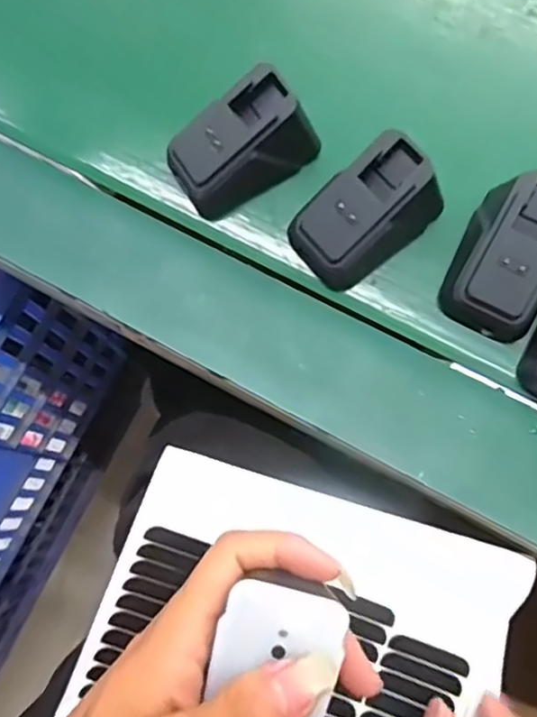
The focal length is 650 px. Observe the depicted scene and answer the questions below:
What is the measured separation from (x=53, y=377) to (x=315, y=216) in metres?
0.330

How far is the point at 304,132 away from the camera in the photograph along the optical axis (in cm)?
29.5

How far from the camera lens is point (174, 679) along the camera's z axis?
23.6cm

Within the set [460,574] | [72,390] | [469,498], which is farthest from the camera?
[72,390]

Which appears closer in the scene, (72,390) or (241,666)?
(241,666)

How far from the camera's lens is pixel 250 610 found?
23.9 cm

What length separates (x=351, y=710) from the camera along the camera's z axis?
0.964ft

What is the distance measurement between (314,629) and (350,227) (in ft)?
0.528

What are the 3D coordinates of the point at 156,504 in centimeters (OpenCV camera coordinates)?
(-4.8, 6.2, 28.1)

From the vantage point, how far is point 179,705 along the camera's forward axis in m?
0.235

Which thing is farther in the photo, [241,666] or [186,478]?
[186,478]

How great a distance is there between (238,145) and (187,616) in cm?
19.4

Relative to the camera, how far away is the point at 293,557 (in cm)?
25.5

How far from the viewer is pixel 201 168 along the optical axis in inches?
11.60

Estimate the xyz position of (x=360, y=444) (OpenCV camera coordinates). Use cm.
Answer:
(4.0, 3.7, 28.4)

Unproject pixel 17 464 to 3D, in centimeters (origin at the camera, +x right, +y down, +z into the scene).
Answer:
(-21.0, 8.8, 55.0)

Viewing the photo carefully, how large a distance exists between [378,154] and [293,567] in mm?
174

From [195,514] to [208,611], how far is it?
0.156 feet

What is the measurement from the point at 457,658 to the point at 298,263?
191 millimetres

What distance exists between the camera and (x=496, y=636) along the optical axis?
306mm

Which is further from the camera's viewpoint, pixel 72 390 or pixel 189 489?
pixel 72 390

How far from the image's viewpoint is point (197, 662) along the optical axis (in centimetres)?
24.1

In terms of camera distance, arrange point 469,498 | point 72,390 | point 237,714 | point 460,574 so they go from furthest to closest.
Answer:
point 72,390 → point 460,574 → point 469,498 → point 237,714
